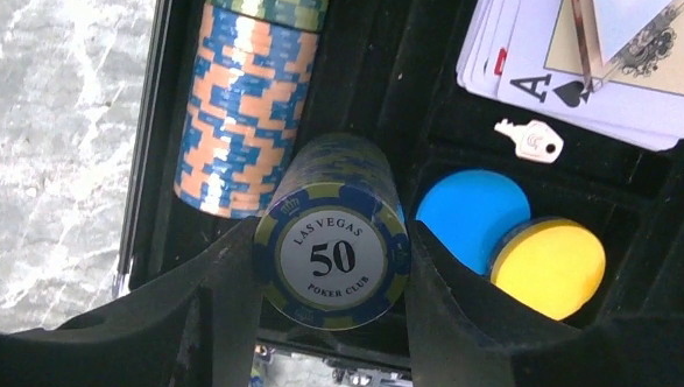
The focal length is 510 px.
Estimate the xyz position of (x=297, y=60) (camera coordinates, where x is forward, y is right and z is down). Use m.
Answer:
(0.162, -0.014, -0.043)

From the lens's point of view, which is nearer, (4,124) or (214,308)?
(214,308)

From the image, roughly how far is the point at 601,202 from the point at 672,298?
6.1cm

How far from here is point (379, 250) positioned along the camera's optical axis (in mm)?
126

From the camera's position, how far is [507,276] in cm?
21.2

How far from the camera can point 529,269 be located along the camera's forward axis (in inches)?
8.34

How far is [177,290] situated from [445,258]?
0.179 ft

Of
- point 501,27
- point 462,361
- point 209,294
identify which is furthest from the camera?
point 501,27

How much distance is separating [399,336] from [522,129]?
9.9 cm

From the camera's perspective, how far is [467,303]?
0.277 ft

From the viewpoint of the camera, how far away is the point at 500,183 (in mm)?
208

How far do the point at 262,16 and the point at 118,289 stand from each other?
0.388 feet

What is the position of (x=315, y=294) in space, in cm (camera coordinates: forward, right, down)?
(13.0, -0.7, 2.5)

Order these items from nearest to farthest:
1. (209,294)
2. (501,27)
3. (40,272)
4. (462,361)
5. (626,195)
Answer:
(462,361)
(209,294)
(501,27)
(626,195)
(40,272)

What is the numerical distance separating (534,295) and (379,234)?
123mm

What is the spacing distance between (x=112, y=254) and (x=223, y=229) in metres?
0.056

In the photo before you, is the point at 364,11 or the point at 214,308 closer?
the point at 214,308

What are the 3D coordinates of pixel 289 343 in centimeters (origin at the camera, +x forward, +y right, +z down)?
(20.2, -2.0, 5.8)

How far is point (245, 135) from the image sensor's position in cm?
16.5

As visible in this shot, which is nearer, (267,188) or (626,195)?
(267,188)

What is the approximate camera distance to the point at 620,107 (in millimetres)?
183

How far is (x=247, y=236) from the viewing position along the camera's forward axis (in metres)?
0.127

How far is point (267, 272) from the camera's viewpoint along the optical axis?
0.129 meters
